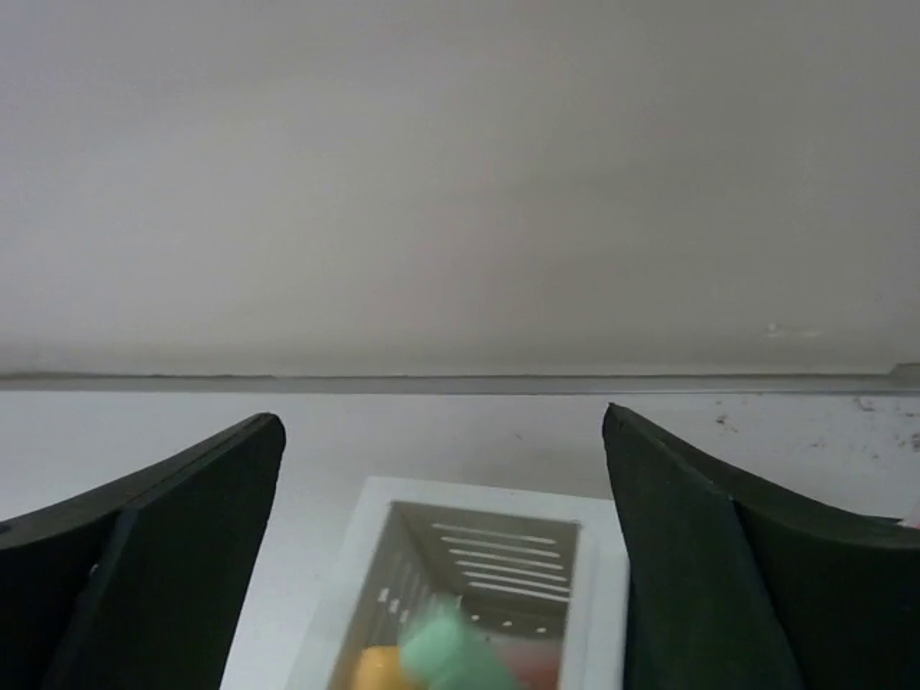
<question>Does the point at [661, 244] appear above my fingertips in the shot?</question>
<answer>Yes.</answer>
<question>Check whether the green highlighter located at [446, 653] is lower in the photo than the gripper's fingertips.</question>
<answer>Yes.</answer>
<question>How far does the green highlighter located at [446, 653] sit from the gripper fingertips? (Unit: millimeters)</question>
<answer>Around 81 mm to the green highlighter located at [446, 653].</answer>
